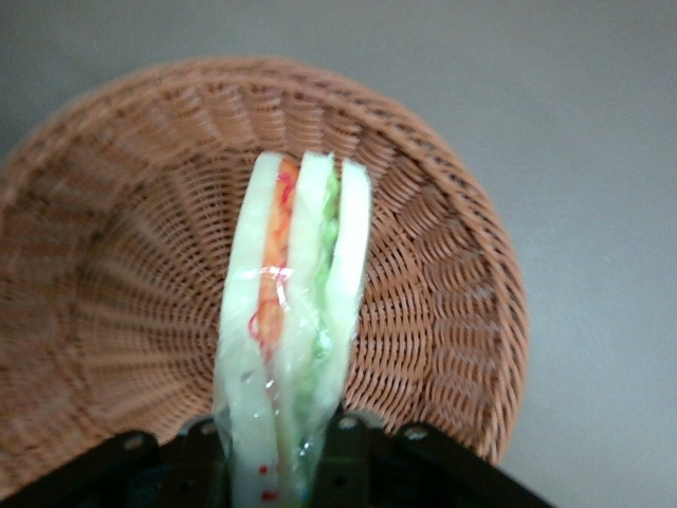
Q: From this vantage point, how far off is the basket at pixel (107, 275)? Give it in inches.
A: 9.5 inches
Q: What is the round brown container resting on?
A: It is resting on a plain grey surface.
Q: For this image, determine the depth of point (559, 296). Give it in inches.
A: 10.5 inches
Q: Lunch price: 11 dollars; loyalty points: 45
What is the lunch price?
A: 11 dollars
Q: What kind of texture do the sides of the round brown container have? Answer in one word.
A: Woven
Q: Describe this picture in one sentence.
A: A sandwich in clear plastic wrap is held by a black gripper above a round brown wicker basket on a plain grey surface.
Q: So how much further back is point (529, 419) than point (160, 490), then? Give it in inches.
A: 7.6 inches
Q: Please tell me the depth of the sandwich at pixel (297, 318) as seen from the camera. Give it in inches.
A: 4.9 inches
